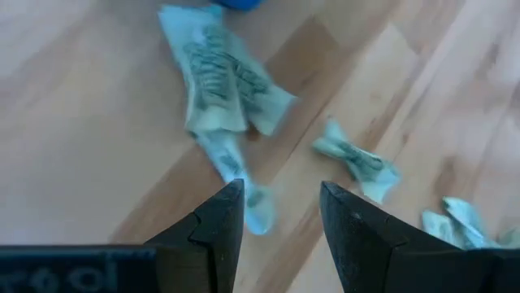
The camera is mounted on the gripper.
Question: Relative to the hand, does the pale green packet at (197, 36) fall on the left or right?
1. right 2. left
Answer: 2. left

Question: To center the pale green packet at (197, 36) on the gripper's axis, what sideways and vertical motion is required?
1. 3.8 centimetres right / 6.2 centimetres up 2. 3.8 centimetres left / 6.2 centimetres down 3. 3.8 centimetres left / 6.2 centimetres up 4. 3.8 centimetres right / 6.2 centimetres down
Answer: 3. 3.8 centimetres left / 6.2 centimetres up

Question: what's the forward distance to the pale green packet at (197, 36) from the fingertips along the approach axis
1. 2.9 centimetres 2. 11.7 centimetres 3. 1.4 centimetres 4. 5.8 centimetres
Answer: 1. 2.9 centimetres

